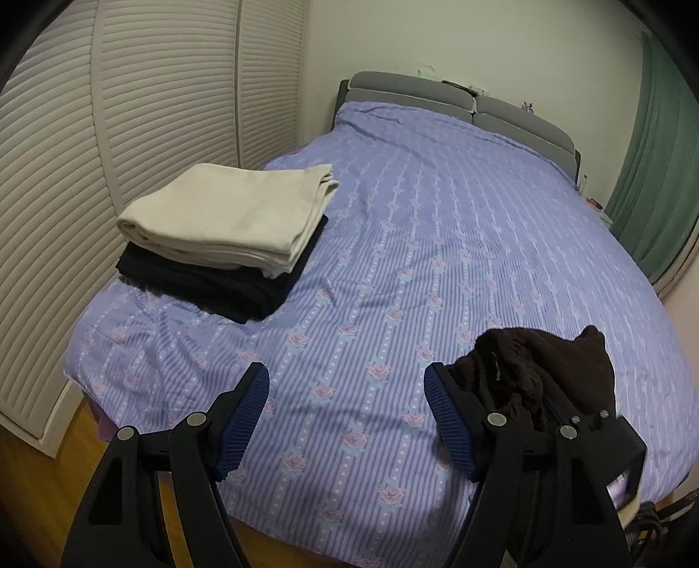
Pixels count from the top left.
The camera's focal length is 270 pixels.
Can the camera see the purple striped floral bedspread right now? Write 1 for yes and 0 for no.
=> 1
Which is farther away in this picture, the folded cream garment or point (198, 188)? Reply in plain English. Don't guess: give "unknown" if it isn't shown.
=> Between the folded cream garment and point (198, 188), the object deeper in the scene is point (198, 188).
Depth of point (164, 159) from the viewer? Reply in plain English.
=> Point (164, 159) appears at a camera distance of 87.0 centimeters.
